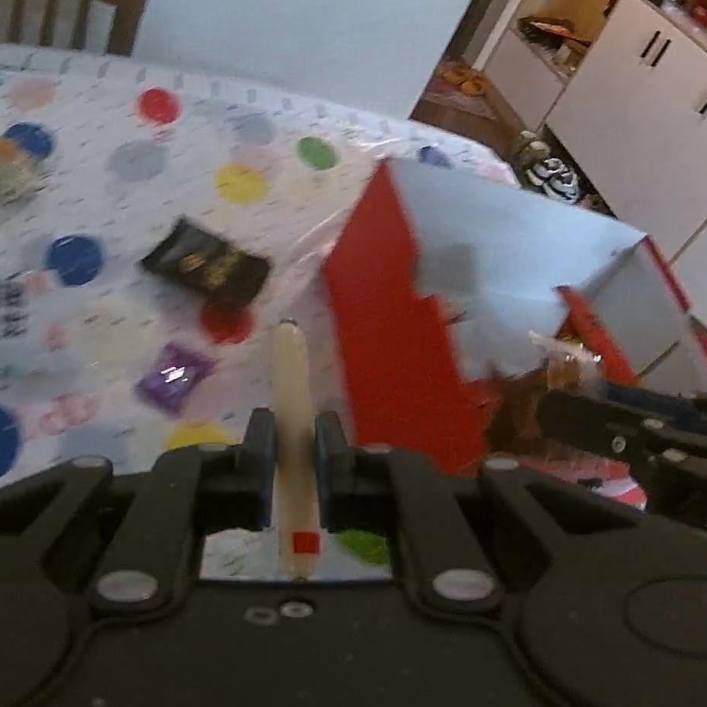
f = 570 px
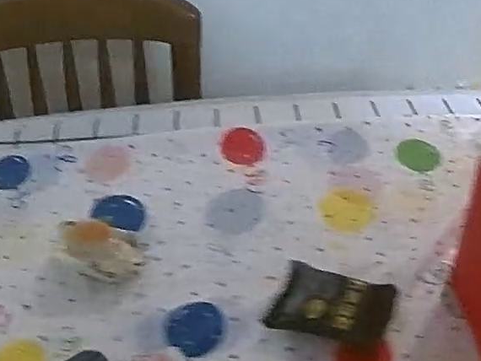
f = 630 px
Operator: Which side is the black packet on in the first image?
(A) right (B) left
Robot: B
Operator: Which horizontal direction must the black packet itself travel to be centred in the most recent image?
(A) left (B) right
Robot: A
